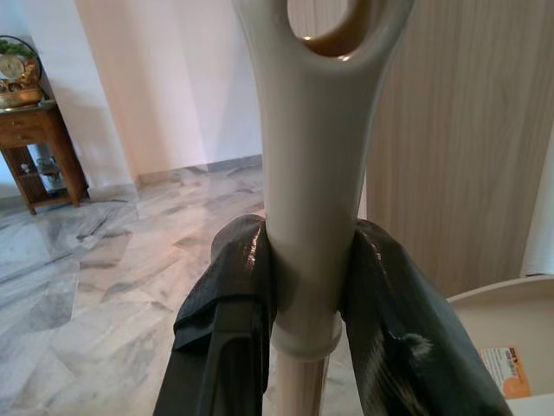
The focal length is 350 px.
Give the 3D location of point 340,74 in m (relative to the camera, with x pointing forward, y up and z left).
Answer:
(0.058, 0.022, -0.010)

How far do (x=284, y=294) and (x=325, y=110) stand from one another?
45mm

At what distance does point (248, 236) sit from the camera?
0.079m

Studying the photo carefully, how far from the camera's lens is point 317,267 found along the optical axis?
0.080 m

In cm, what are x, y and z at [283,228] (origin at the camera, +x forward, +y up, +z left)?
(7.5, -0.5, -0.1)

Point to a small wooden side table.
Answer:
(39, 152)

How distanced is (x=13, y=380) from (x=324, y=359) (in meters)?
1.383

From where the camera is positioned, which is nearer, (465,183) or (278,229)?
(278,229)

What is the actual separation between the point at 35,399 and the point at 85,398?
15.2cm

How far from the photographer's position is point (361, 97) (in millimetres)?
62

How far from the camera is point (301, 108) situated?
0.061 metres

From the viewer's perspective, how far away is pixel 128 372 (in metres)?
1.068

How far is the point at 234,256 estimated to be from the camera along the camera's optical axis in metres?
0.073

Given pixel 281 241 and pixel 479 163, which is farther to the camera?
pixel 479 163

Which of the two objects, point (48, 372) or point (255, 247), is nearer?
point (255, 247)

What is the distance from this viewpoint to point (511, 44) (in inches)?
28.66

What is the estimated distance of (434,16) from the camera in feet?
2.230

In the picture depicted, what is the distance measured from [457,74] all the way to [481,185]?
0.884 ft
